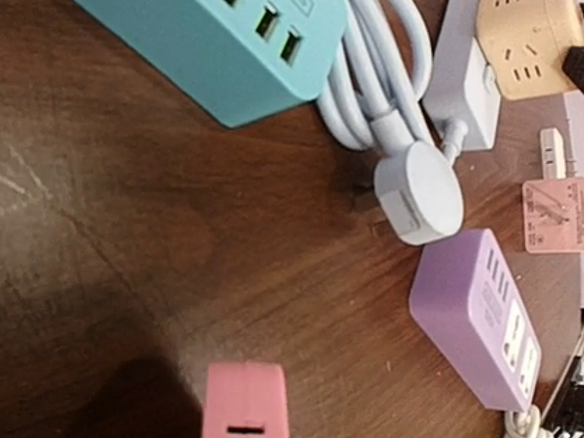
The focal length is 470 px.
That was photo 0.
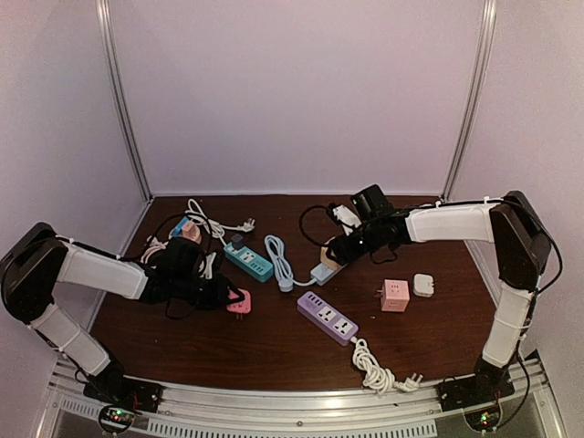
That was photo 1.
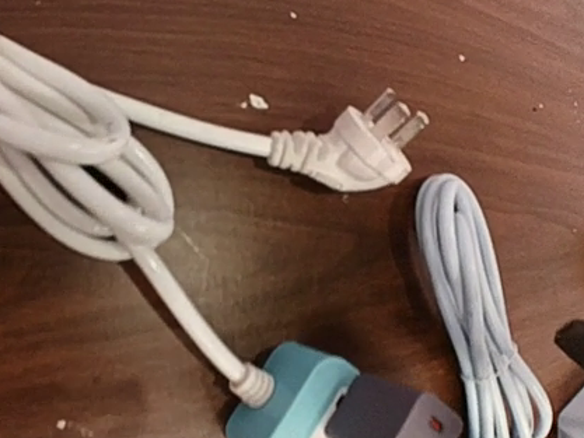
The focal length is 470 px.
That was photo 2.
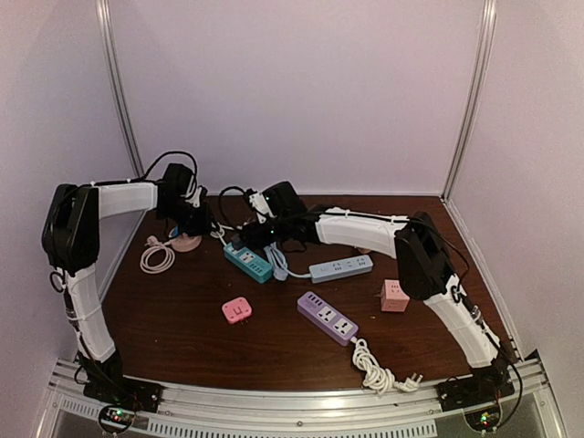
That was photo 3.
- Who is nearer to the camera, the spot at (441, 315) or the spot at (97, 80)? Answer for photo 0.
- The spot at (97, 80)
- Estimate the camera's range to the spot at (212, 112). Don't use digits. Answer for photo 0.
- One hundred thirty-four millimetres
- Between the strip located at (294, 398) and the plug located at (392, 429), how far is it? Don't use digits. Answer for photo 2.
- Thirty-six millimetres
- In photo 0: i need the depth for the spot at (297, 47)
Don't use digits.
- One hundred twenty-one millimetres
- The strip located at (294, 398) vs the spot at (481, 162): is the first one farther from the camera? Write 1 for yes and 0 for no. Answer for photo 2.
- 0
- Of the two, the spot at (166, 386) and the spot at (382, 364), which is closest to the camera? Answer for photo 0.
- The spot at (166, 386)
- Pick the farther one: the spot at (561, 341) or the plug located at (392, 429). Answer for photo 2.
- The spot at (561, 341)
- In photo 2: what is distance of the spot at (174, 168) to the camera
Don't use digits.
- One hundred sixty-seven millimetres
